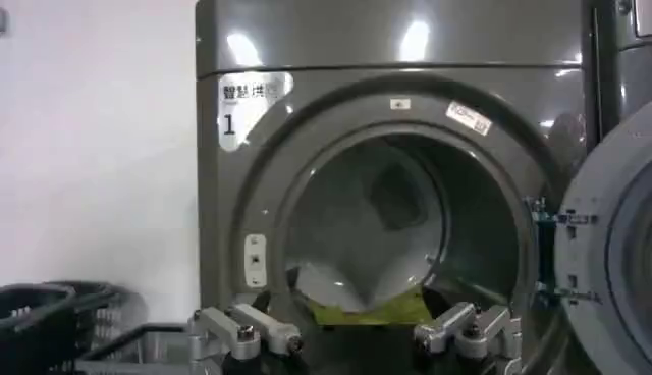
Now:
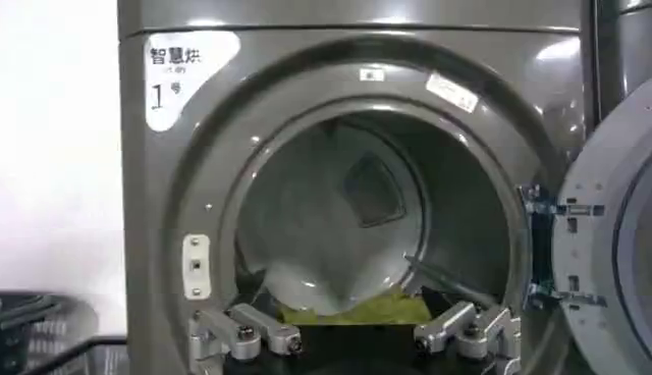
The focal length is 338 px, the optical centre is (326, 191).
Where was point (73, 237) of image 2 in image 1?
[128, 235]
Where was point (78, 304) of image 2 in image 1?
[131, 294]
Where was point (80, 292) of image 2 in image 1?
[137, 284]
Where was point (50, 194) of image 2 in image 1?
[109, 196]
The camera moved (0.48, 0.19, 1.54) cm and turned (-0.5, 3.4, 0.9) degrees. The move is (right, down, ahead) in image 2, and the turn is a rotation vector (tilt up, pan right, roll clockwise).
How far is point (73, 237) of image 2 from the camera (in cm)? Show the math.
Same point in image 1: (128, 235)
Lens distortion: small
With the camera's turn undone = (128, 235) rotated by (0.5, -3.4, -0.9) degrees = (101, 237)
Parallax in x = 101 − 73 = 28 px
Pixels from centre = 101 − 326 = -225 px
Depth = (focal length × move right − pixels from centre × move ahead) ÷ parallax = (338 × 0.48 − (-225) × 1.54) ÷ 28 = (162.24 − (-346.5)) ÷ 28 = 508.74 ÷ 28 = 18.2 cm
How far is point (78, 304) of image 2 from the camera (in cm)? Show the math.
Same point in image 1: (131, 294)
Lens distortion: small
With the camera's turn undone = (131, 294) rotated by (0.5, -3.4, -0.9) degrees = (106, 298)
Parallax in x = 106 − 78 = 28 px
Pixels from centre = 106 − 326 = -220 px
Depth = (focal length × move right − pixels from centre × move ahead) ÷ parallax = (338 × 0.48 − (-220) × 1.54) ÷ 28 = (162.24 − (-338.8)) ÷ 28 = 501.04 ÷ 28 = 17.9 cm
